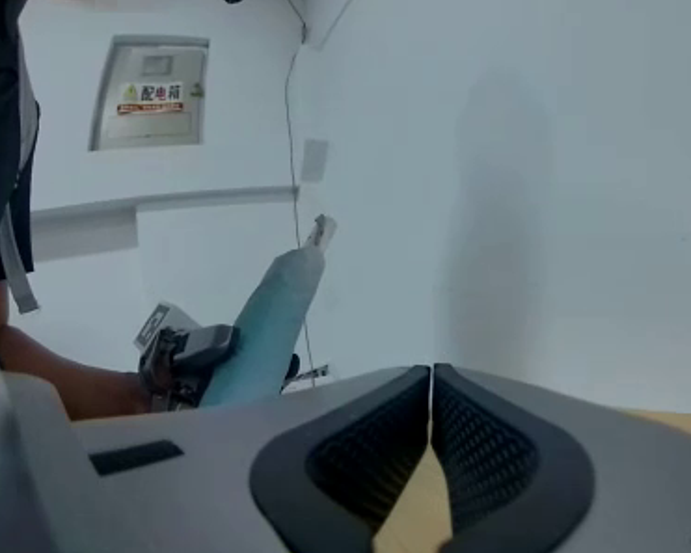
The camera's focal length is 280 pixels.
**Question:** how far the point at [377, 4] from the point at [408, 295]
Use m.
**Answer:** About 0.955 m, straight-line.

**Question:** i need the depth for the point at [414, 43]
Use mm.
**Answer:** Around 577 mm.

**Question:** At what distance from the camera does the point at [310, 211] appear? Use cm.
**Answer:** Roughly 124.9 cm.

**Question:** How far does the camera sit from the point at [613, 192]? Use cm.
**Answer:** Roughly 27.6 cm.

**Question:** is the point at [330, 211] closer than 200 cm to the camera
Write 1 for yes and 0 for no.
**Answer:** 1

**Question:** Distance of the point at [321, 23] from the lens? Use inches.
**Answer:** I'd estimate 41.0 in.

